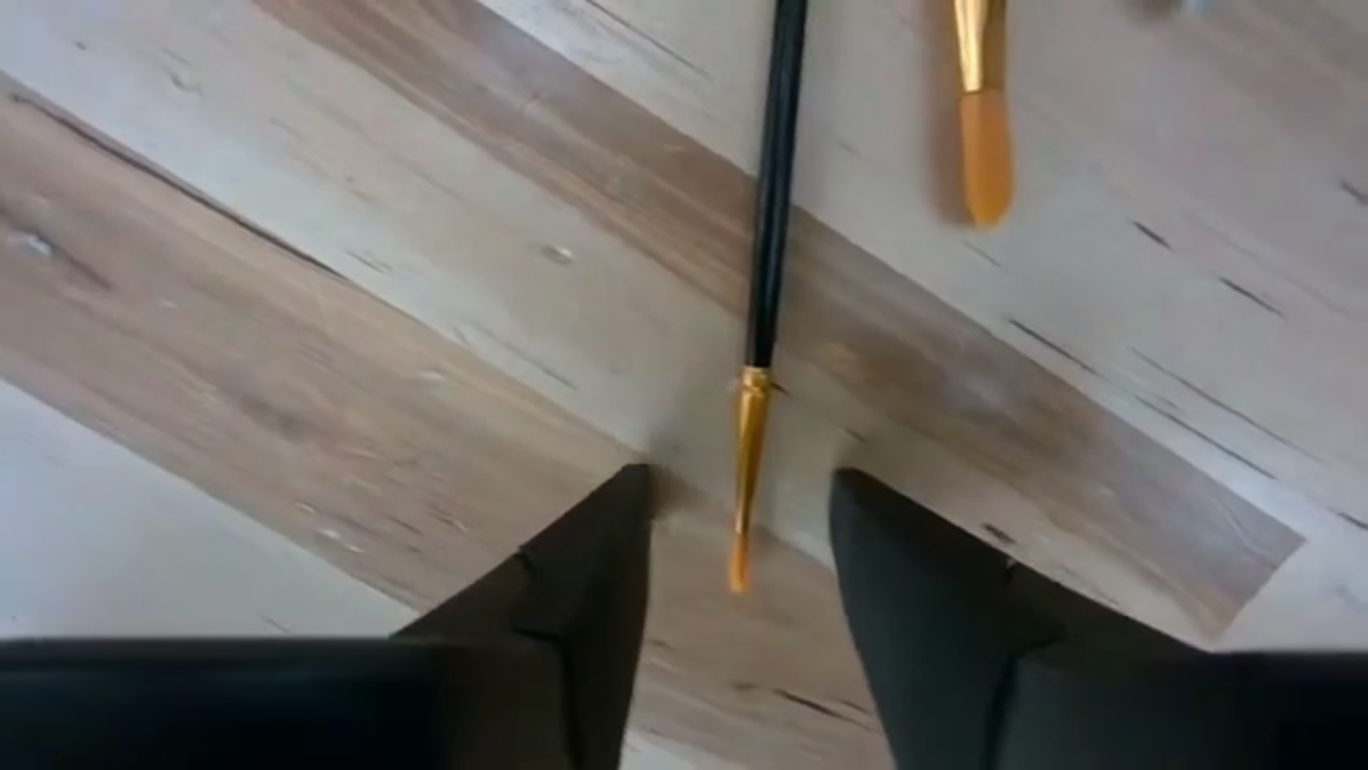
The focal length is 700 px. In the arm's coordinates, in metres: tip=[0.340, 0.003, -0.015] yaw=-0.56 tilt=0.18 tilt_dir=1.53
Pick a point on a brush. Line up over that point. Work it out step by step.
Brush: pixel (764, 279)
Spot straight below the gripper: (752, 511)
Error right in the picture ≈ 0.001 m
Error up in the picture ≈ 0.037 m
Picture right, in the arm's axes = (cos(yaw), sin(yaw)) = (cos(-0.56), sin(-0.56)) = (0.847, -0.531)
Picture up, in the arm's axes = (-sin(yaw), cos(yaw)) = (0.531, 0.847)
Move = error right × picture right + error up × picture up = 0.001 × (0.847, -0.531) + 0.037 × (0.531, 0.847) = (0.020, 0.031) m
New position = tip + move = (0.340, 0.003) + (0.020, 0.031) = (0.360, 0.034) m
Distance to move = √(0.020² + 0.031²) = 0.037 m
Lined up already (within 0.02 m)? 0.037 ≥ 0.02, so no
